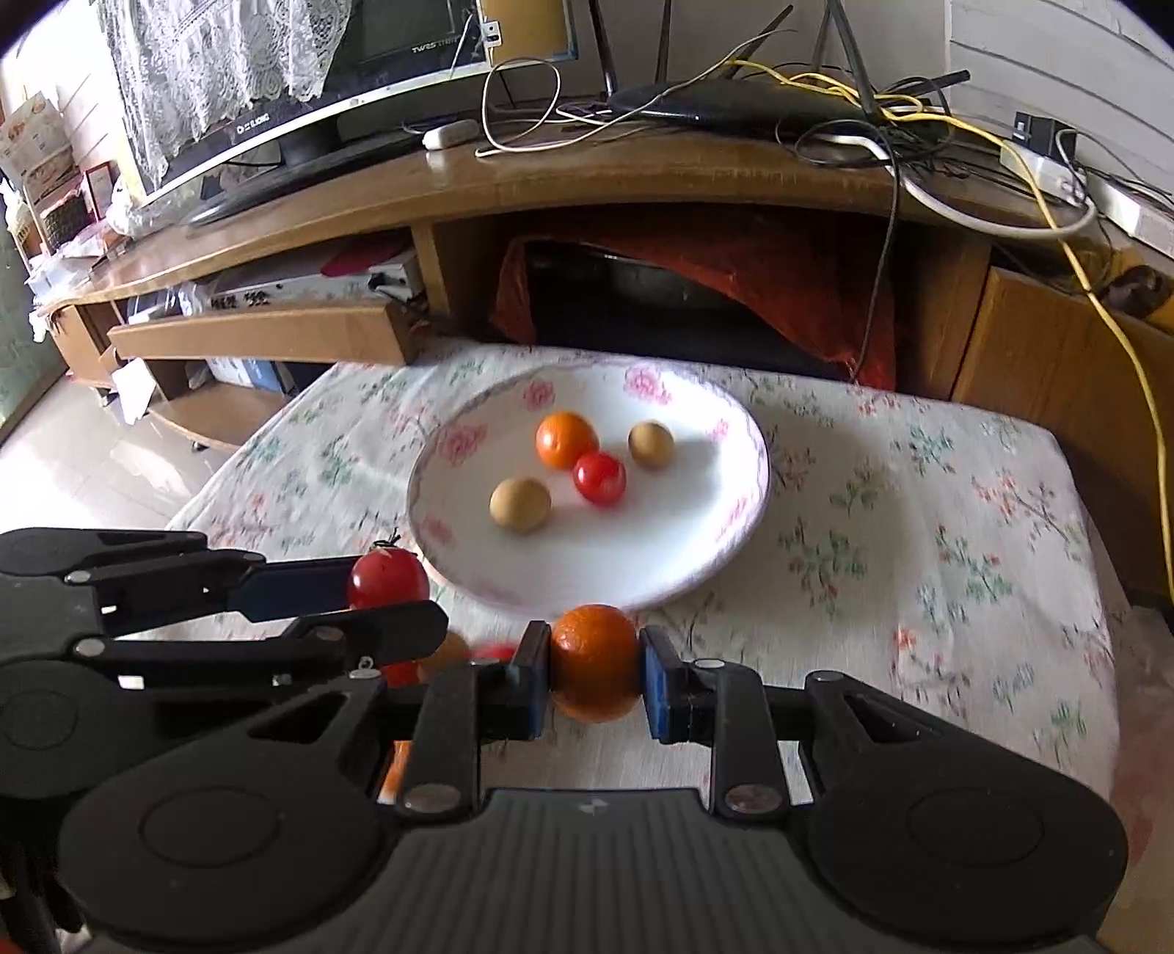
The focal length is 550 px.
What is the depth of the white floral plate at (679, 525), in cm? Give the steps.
True span ≈ 18.0 cm
Edges: (408, 506), (768, 469)
Span in pixels = √((768 - 408)² + (506 - 469)²) = 362 px
Distance = focal length × true span / span in pixels = 550 × 18.0 / 362 = 27.3 cm
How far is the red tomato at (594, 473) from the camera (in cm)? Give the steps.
True span ≈ 2.9 cm
Edges: (576, 462), (623, 493)
Span in pixels = √((623 - 576)² + (493 - 462)²) = 56 px
Distance = focal length × true span / span in pixels = 550 × 2.9 / 56 = 28.5 cm
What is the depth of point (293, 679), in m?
0.100
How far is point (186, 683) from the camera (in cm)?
8.8
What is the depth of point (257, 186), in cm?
57.2
